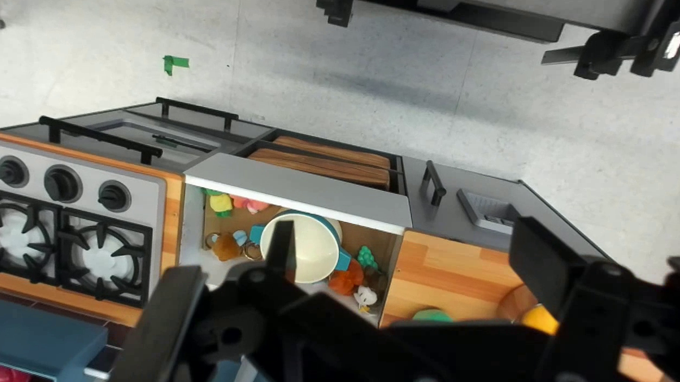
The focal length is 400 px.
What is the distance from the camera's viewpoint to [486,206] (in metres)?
0.78

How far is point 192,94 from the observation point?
115.5 centimetres

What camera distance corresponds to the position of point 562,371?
7.6cm

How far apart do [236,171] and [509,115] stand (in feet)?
2.44

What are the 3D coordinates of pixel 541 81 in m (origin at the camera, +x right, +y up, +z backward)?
(0.510, 0.279, -1.010)

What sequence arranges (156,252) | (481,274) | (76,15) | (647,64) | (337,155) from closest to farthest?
(647,64), (481,274), (156,252), (337,155), (76,15)

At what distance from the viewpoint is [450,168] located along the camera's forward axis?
3.505ft

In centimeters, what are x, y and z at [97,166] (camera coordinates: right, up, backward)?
(-36.1, 3.7, -59.6)

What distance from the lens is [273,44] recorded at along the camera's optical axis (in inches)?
42.56

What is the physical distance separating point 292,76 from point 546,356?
42.87 inches

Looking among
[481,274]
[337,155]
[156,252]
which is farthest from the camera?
[337,155]

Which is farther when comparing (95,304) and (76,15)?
(76,15)

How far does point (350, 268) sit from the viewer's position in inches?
25.02

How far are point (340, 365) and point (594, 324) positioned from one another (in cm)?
5.9

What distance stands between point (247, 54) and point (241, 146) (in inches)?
14.49

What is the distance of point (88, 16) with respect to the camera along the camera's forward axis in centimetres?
112.8

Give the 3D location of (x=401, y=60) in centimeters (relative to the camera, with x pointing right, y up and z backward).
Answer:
(16.0, 34.1, -104.2)

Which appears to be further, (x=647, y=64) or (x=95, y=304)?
(x=95, y=304)

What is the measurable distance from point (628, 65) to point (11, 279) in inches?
53.57

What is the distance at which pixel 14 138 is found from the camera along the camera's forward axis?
60.9 centimetres

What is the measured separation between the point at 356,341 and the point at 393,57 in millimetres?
1040

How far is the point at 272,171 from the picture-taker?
70.7 cm
